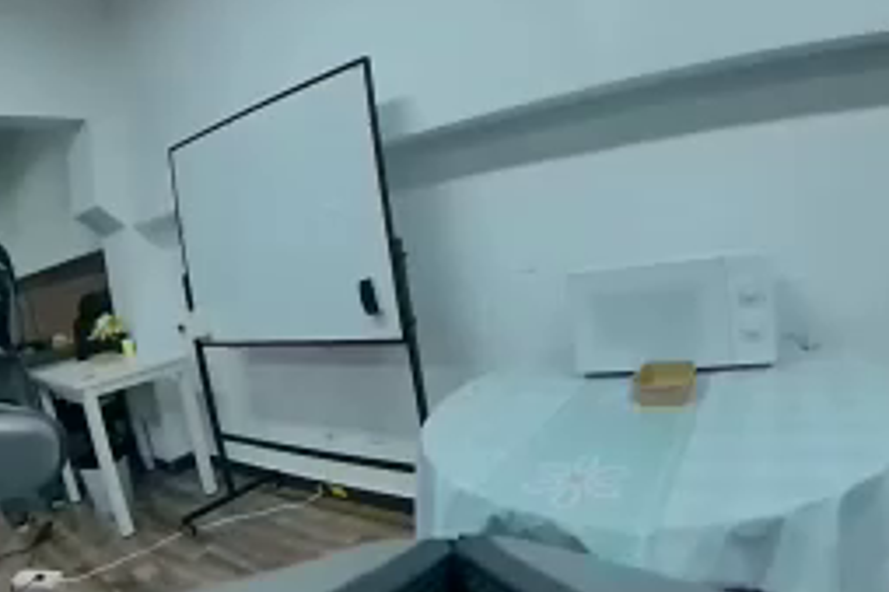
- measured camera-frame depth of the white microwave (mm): 1089
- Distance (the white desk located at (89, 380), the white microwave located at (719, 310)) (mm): 2568
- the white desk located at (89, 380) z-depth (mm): 2127
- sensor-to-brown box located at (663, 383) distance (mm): 1079
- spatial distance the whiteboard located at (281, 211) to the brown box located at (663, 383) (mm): 1400
